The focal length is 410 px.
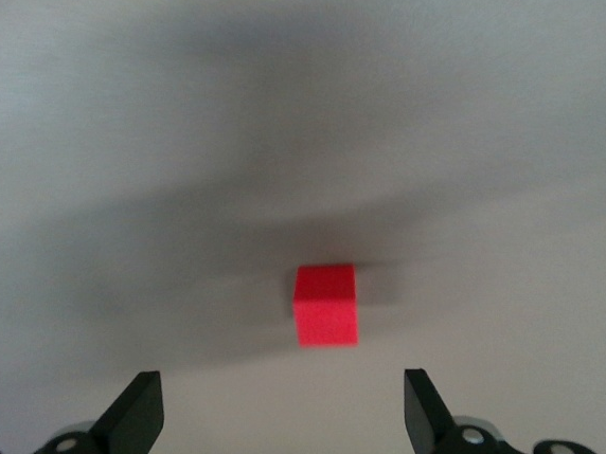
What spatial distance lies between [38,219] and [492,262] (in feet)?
0.94

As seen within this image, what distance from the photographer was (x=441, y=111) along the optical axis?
21.0 centimetres

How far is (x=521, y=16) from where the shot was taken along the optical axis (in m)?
0.19

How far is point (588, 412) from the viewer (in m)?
0.31

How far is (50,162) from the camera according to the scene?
24.2 centimetres

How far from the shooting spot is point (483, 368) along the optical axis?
0.29 m

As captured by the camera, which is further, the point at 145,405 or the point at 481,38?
the point at 481,38

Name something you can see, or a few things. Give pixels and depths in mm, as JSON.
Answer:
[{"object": "bare table", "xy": [520, 131], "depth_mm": 211}, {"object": "red cube", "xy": [325, 306], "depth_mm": 234}]

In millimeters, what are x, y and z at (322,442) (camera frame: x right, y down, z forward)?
(17, 186, 350)

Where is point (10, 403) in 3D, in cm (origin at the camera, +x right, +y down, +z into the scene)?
(-25.6, 15.5, 36.0)

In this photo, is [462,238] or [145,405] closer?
[145,405]

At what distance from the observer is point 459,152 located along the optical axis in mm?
219

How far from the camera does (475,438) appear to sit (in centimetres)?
10.0

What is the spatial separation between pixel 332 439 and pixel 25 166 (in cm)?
30.7

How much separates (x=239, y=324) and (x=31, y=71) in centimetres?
19.6

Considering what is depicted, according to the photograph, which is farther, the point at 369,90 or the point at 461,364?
the point at 461,364

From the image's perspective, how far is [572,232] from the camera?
0.774 ft

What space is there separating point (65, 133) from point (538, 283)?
11.73 inches
